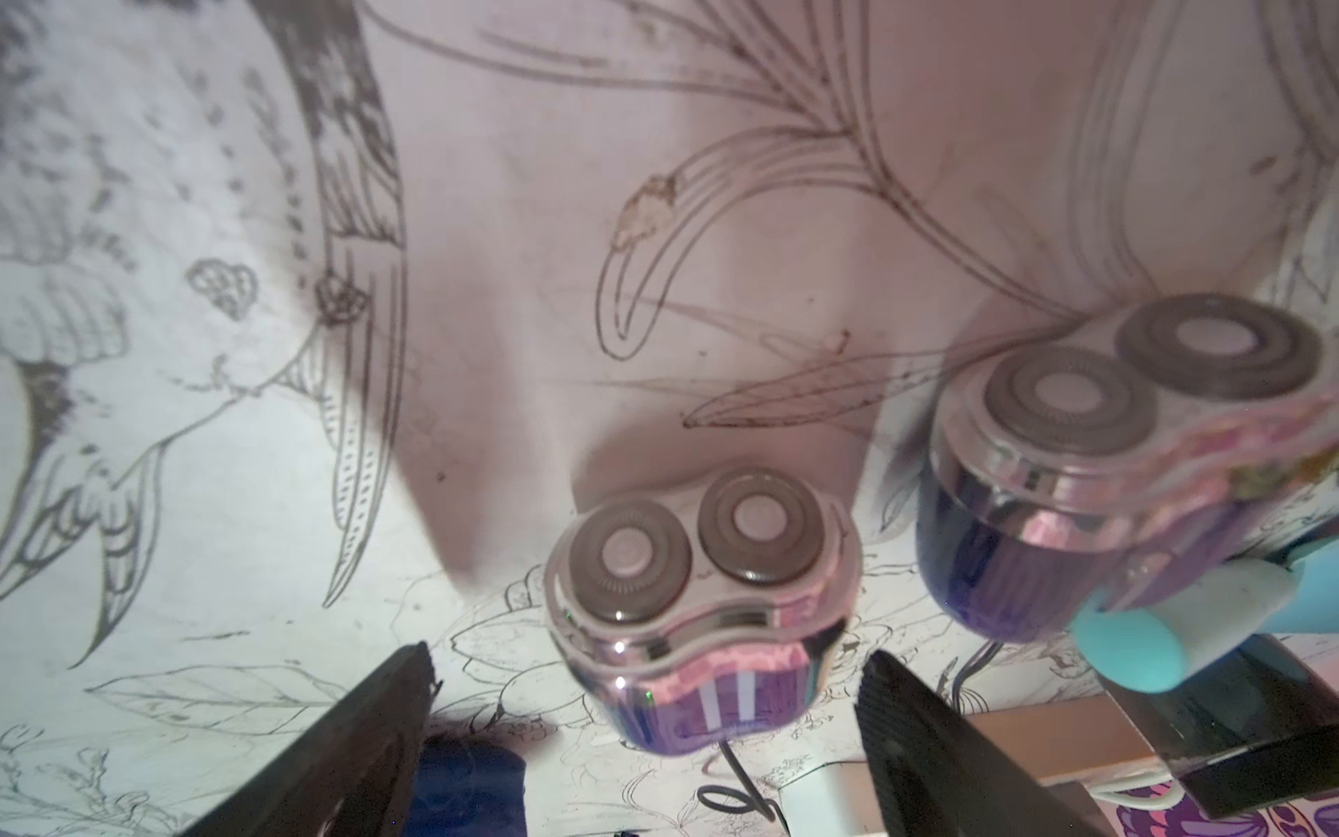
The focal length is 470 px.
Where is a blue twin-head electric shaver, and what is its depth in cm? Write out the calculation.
Position in the image: (695, 615)
Endpoints: (559, 653), (860, 566)
Size in pixels = sqrt((860 - 559)^2 + (653 - 566)^2) = 313 px
Actual size: about 5.4 cm
Distance = focal length * actual size / size in pixels = 470 * 5.4 / 313 = 8.1 cm
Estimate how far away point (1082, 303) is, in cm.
8.4
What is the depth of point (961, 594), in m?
0.096
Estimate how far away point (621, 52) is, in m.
0.054
